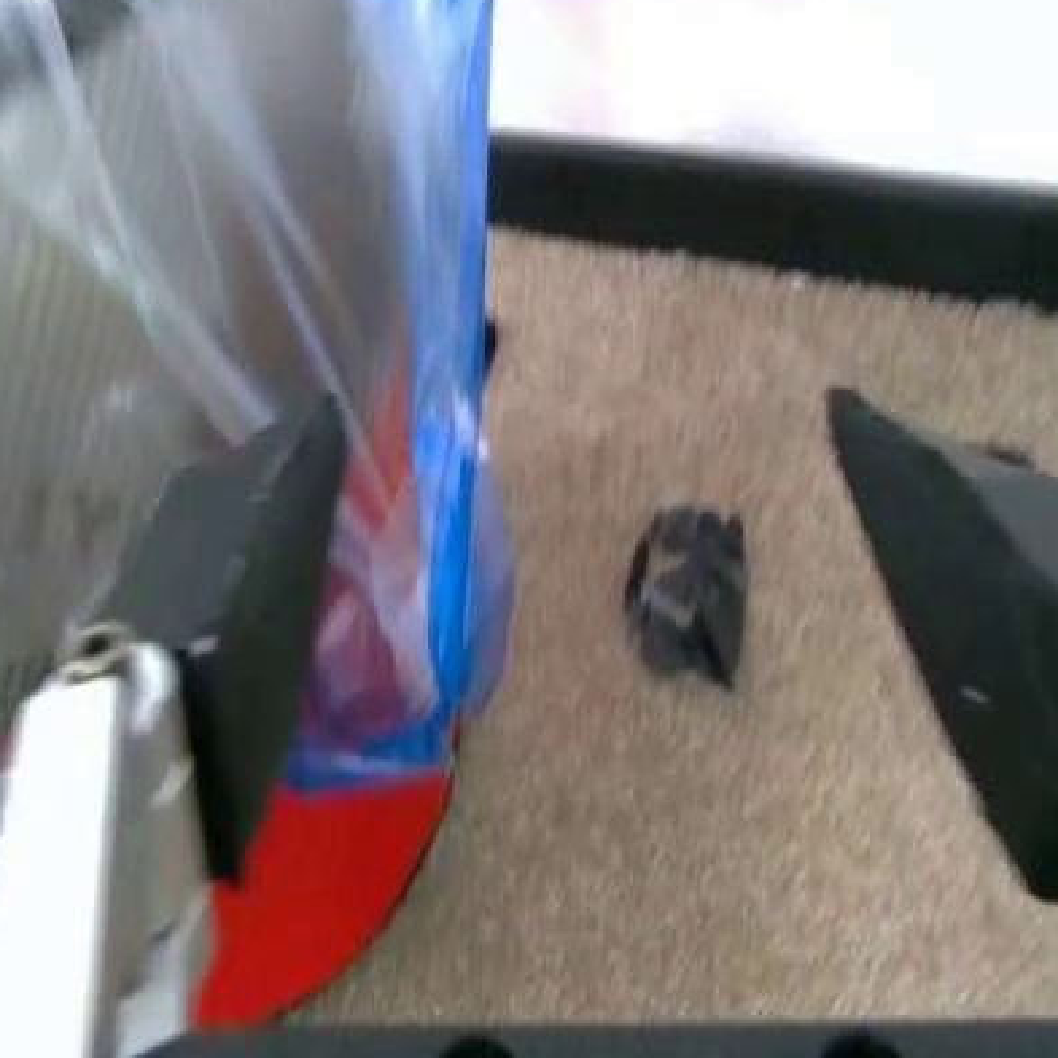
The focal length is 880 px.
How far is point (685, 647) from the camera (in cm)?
35.8
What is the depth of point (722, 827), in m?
0.315
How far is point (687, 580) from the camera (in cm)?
37.3
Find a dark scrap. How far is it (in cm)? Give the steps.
Location: (690, 588)
Opposite edges: (625, 590), (746, 598)
Span in the image = sqrt((746 - 625)**2 + (598 - 590)**2) = 121 px
Physical span ~ 5.1 cm
Depth = focal length * physical span / span in the image = 880 * 5.1 / 121 = 37.1 cm
